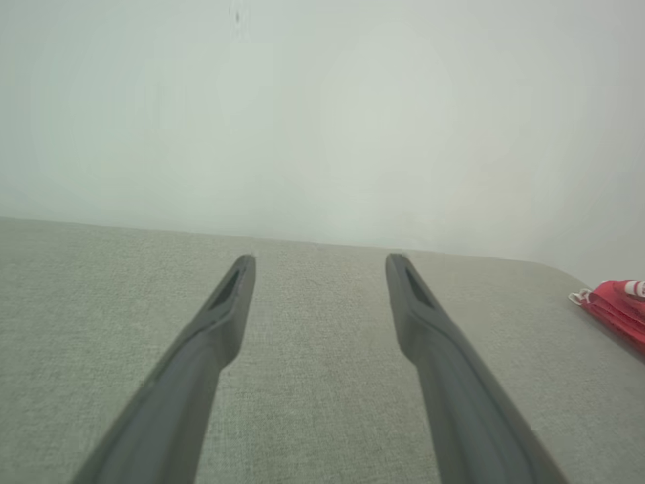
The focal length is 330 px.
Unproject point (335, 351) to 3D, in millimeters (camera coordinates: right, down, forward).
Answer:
(10, 83, 242)

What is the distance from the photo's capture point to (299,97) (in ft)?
1.59

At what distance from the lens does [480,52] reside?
0.53 metres

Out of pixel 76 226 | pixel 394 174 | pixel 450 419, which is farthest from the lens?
pixel 394 174

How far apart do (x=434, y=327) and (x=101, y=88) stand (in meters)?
0.50

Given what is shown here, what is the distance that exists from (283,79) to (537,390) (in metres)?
0.47

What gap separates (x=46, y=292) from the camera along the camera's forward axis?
225 mm

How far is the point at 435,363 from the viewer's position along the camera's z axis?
72 mm

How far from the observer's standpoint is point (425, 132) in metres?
0.57

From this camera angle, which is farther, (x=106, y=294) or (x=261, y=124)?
(x=261, y=124)

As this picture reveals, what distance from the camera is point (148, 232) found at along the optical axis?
0.35 m

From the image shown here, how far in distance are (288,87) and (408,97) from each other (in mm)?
196

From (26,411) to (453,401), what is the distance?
0.20m

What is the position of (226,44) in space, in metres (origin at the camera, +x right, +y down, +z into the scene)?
(-0.127, -0.261, 0.429)

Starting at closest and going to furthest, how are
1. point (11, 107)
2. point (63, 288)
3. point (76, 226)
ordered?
point (63, 288) → point (76, 226) → point (11, 107)

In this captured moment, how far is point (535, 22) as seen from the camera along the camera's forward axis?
534 mm

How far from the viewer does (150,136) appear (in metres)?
0.45

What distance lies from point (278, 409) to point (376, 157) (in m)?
0.46

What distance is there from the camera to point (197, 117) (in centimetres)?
45.6

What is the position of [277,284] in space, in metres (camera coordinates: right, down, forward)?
(-0.043, 0.041, 0.307)

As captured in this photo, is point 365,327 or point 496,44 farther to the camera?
point 496,44

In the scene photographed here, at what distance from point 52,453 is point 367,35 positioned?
0.56m

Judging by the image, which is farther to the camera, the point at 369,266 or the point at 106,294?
the point at 369,266
